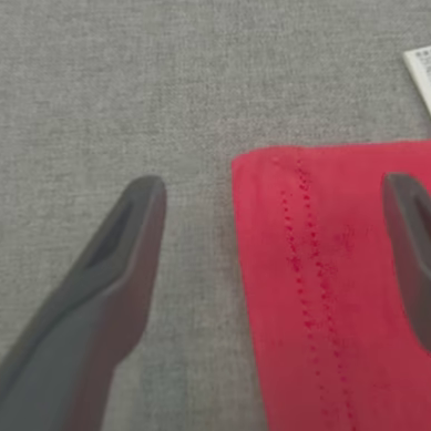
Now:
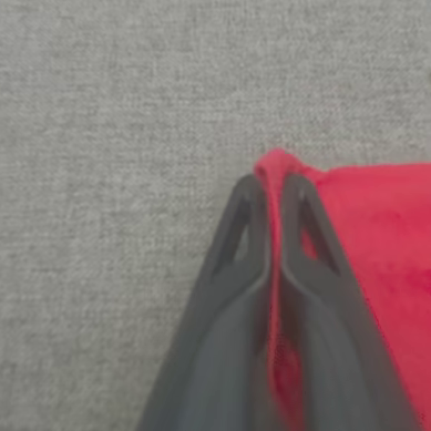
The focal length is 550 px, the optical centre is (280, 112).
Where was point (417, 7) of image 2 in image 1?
[384, 11]
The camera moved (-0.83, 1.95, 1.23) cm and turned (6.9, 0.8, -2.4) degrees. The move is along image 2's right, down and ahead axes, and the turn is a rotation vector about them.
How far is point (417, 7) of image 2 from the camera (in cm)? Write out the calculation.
Match in image 1: (384, 11)
Lens distortion: small
With the camera's turn undone = (384, 11) rotated by (-6.9, -0.8, 2.4) degrees = (377, 83)
Parallax in y = 83 - 7 = 76 px
Pixels from centre = 83 - 112 = -29 px
Depth = (focal length * move down - pixels from centre * move ahead) / parallax = (550 * 1.95 - (-29) * 1.23) / 76 = (1072.5 - (-35.67)) / 76 = 1108.17 / 76 = 14.6 cm
